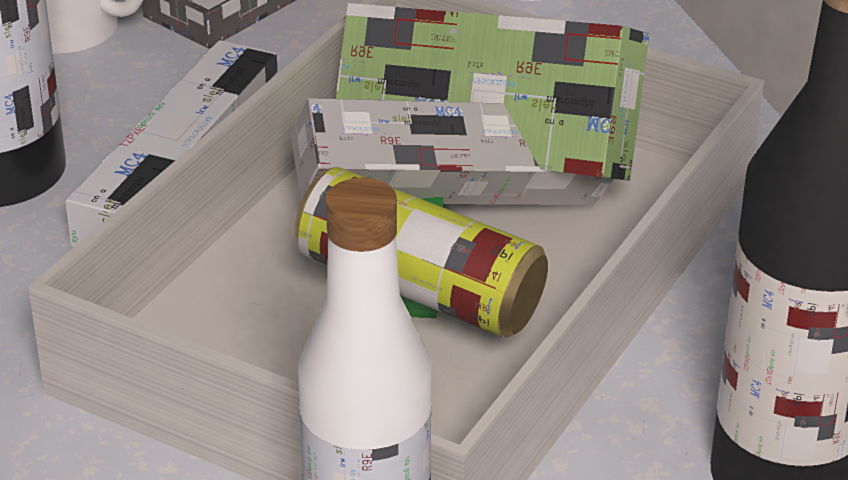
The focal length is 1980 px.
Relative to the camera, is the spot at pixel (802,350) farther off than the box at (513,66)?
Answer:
no
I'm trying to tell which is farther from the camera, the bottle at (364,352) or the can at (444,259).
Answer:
As for the bottle at (364,352) and the can at (444,259), the farther away is the can.
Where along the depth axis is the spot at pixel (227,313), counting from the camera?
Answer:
Seen from the camera, the spot at pixel (227,313) lies at a depth of 113.1 centimetres.
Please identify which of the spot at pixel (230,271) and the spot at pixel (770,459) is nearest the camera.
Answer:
When the spot at pixel (230,271) and the spot at pixel (770,459) are compared by distance to the camera, the closer is the spot at pixel (770,459).
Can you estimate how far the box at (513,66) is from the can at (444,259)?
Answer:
From the can at (444,259) to the box at (513,66) it is 17.0 centimetres.
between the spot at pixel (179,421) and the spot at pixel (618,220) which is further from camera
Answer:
For the spot at pixel (179,421) versus the spot at pixel (618,220), the deeper object is the spot at pixel (618,220).
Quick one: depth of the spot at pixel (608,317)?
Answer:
The estimated depth of the spot at pixel (608,317) from the camera is 106.6 centimetres.
